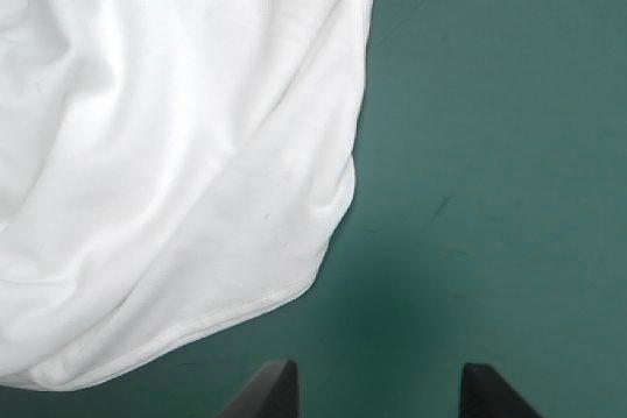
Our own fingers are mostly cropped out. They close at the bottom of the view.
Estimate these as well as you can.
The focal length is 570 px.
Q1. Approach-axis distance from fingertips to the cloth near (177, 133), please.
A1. 16.3 centimetres

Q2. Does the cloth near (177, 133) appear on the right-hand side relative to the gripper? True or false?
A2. false

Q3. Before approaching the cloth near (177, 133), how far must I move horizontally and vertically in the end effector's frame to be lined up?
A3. left by 9.0 centimetres, up by 3.1 centimetres

